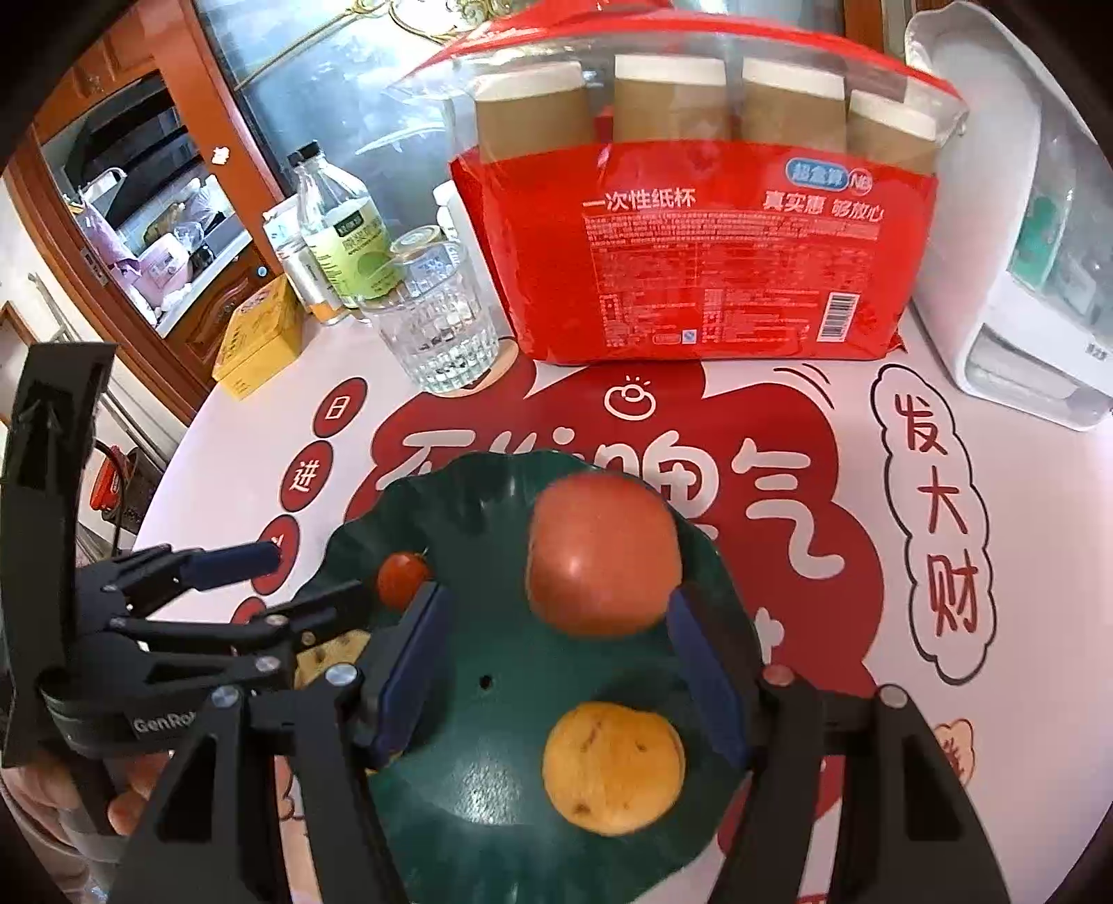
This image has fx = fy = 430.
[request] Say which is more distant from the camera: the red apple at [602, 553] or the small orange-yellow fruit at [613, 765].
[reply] The red apple.
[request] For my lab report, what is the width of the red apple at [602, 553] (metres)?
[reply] 0.058 m.
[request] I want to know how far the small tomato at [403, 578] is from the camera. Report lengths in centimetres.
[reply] 19.9 cm.
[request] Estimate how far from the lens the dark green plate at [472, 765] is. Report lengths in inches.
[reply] 6.4 in.
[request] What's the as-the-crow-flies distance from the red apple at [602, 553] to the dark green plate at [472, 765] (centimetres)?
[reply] 12.2 cm.
